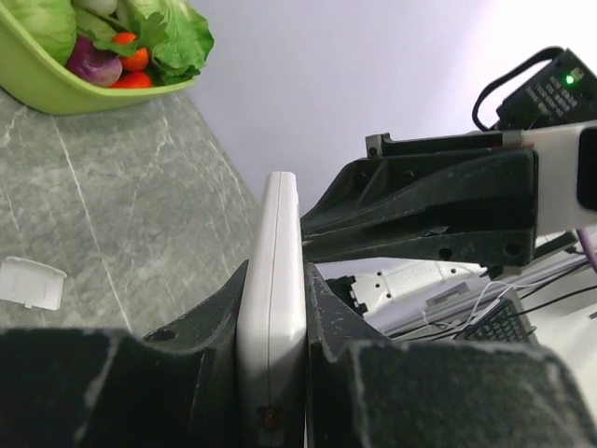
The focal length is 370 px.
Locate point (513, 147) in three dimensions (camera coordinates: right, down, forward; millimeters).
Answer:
(108, -40, 181)

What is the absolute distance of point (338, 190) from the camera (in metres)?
0.214

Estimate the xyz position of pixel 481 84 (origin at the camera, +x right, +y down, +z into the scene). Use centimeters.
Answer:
(36.7, -28.2, 71.9)

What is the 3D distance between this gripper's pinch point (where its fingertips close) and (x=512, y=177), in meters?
0.119

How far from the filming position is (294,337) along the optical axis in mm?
84

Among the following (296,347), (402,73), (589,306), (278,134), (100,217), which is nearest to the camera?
(296,347)

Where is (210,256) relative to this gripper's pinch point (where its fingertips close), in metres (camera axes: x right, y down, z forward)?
(-0.125, 0.027, 0.402)

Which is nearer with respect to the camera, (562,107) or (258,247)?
(258,247)

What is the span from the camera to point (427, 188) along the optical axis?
181 mm

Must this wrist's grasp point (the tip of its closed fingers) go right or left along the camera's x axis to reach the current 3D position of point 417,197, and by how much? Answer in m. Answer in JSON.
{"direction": "right", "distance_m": 0.066}

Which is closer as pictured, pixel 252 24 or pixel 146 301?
pixel 146 301

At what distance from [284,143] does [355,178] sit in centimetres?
60.4

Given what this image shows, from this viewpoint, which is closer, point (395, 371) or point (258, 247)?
point (395, 371)

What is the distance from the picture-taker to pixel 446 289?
809 mm

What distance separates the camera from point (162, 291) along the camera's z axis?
430 millimetres

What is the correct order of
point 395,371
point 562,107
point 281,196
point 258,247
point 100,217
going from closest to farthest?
point 395,371
point 258,247
point 281,196
point 562,107
point 100,217

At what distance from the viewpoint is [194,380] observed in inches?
2.24

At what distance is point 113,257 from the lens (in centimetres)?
39.1

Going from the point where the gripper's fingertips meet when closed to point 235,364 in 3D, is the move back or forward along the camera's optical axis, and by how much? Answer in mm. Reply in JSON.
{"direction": "back", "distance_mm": 64}

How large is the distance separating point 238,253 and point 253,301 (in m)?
0.546

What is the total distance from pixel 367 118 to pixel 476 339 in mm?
512

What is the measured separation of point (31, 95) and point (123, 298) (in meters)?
0.227

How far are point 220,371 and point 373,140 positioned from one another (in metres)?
0.191

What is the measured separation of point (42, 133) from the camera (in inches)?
15.23

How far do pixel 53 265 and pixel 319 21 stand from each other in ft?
2.135

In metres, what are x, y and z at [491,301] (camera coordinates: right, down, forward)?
(0.413, 0.159, 0.772)

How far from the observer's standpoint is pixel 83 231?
0.373 m
